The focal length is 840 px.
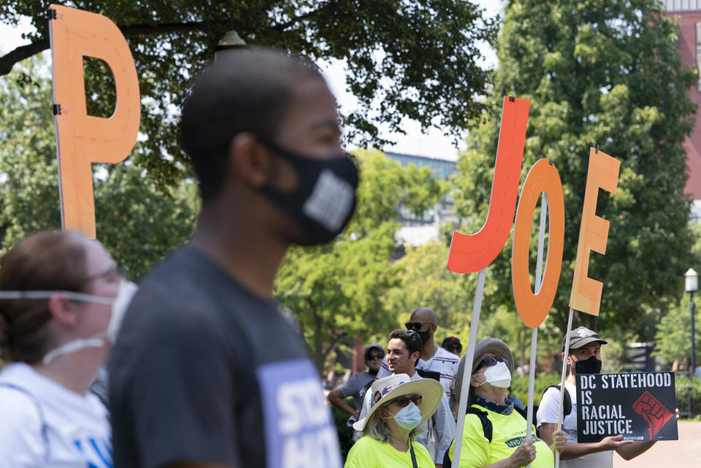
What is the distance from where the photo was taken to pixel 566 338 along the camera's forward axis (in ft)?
20.7

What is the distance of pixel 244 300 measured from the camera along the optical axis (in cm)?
130

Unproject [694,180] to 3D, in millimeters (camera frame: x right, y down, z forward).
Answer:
(24015, -3700, 58625)

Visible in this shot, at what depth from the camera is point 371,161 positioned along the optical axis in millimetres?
37906

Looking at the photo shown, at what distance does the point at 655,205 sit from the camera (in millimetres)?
22969

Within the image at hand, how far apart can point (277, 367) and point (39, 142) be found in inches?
1056

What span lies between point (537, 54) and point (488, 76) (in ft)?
38.3

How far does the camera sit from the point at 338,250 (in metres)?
35.0

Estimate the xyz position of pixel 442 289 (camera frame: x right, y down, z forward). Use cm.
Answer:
(509, 306, 4662)

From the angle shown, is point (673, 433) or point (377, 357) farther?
point (377, 357)

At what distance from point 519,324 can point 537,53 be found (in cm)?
2084

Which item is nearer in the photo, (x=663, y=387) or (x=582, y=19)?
(x=663, y=387)

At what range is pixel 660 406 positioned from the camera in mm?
6426

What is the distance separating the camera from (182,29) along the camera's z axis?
36.0 feet

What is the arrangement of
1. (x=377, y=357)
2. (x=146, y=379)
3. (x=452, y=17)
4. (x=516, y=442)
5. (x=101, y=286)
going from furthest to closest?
(x=452, y=17)
(x=377, y=357)
(x=516, y=442)
(x=101, y=286)
(x=146, y=379)

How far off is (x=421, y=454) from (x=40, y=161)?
23083 millimetres

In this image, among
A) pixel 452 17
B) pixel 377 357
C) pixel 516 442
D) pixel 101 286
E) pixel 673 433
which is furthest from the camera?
pixel 452 17

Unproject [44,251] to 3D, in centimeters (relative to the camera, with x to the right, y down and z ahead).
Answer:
(-73, 4, 201)

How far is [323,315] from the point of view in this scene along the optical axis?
3531 centimetres

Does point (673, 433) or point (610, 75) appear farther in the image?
point (610, 75)

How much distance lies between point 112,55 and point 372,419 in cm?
261

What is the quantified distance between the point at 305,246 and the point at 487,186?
23.6 metres

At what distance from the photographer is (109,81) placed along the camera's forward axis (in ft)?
41.8
